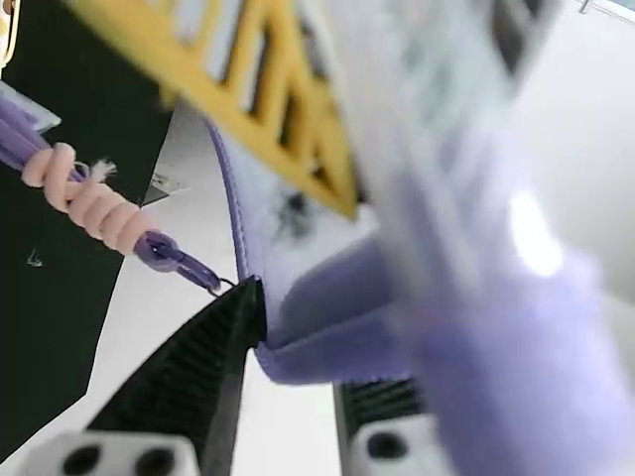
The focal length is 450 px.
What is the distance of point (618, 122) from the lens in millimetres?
1212

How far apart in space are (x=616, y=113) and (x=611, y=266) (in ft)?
1.391

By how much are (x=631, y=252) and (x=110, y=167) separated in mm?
1362

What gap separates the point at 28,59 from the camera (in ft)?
0.989

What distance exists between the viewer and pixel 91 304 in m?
0.551

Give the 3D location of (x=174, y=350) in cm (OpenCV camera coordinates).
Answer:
(-3.1, 2.6, 10.0)

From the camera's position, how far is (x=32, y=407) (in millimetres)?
528

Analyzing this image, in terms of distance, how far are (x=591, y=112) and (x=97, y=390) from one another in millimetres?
1357

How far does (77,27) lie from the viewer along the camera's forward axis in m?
0.326

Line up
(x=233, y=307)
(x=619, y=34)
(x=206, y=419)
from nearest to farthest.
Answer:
(x=206, y=419), (x=233, y=307), (x=619, y=34)

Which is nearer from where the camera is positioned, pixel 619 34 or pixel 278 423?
pixel 278 423

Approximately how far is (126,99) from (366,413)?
1.375ft

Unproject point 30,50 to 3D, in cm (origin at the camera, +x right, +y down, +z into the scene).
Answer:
(-18.8, -12.1, 29.9)

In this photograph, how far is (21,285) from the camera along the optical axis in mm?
404

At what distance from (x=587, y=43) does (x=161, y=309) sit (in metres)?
1.293

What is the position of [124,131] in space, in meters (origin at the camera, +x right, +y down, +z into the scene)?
(-0.185, -0.099, 0.444)

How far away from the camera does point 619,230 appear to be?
125.7 cm

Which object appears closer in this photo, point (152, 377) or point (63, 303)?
point (152, 377)

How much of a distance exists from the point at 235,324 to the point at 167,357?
0.063 ft

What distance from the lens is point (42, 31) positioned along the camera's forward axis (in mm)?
301

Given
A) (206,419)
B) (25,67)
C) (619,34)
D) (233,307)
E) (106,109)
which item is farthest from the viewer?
(619,34)

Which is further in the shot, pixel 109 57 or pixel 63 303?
pixel 63 303

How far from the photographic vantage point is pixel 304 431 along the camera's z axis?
2.730 ft
